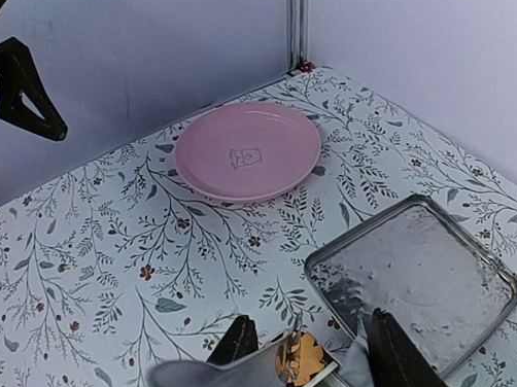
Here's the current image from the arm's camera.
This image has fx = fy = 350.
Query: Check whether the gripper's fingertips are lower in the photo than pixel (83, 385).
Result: No.
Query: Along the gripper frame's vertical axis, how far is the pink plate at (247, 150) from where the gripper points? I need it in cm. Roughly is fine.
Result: Move 12 cm down.
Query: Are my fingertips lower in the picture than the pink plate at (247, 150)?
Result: Yes.
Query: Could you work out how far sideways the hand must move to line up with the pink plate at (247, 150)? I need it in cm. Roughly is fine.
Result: 9 cm left.
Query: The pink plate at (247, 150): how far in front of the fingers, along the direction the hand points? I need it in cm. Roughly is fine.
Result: Roughly 38 cm ahead of the tips.
